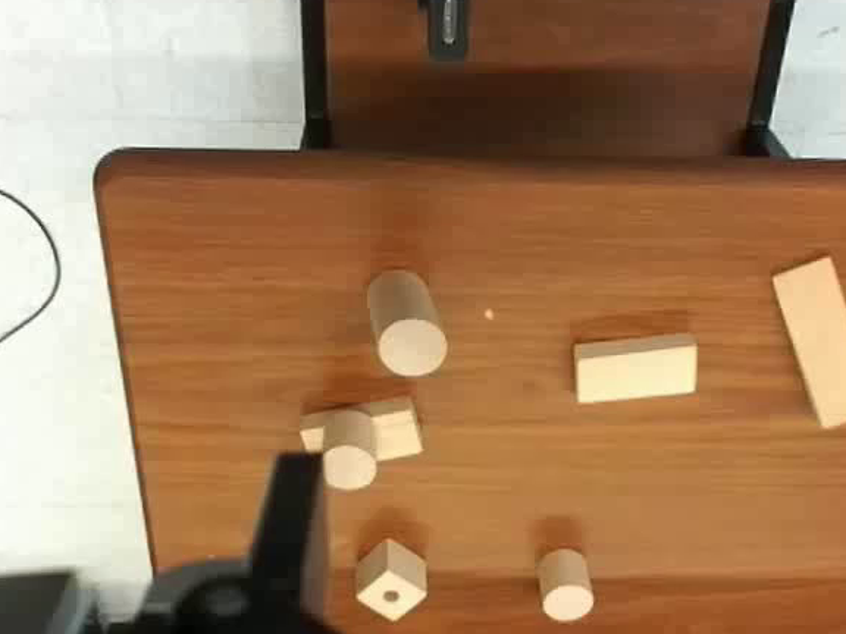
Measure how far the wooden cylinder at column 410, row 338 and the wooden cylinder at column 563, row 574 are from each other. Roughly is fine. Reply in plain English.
A string stretched from the wooden cylinder at column 410, row 338 to the wooden cylinder at column 563, row 574 would measure 203 millimeters.
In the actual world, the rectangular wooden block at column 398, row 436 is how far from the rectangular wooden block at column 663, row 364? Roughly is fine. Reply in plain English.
In the real scene, the rectangular wooden block at column 398, row 436 and the rectangular wooden block at column 663, row 364 are separated by 142 millimeters, point to point.
